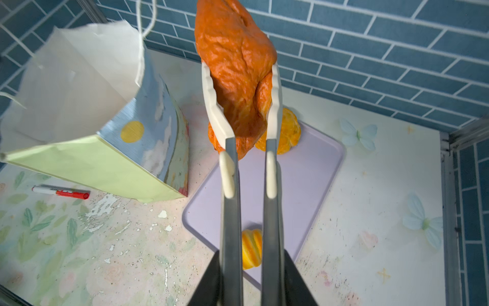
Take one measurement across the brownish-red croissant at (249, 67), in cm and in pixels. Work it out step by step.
Real size ≈ 5.5 cm
Edge pixels: (213, 81), (277, 57)
Apparent size = sqrt((277 - 213)^2 + (81 - 57)^2) = 68 px
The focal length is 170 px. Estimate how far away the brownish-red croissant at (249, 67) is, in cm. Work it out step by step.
Distance = focal length * real size / apparent size = 170 * 5.5 / 68 = 13.8 cm
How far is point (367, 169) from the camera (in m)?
0.450
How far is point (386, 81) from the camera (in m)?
0.434
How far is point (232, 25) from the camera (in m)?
0.132
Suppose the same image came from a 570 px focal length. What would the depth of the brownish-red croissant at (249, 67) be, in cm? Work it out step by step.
Distance = focal length * real size / apparent size = 570 * 5.5 / 68 = 46.1 cm
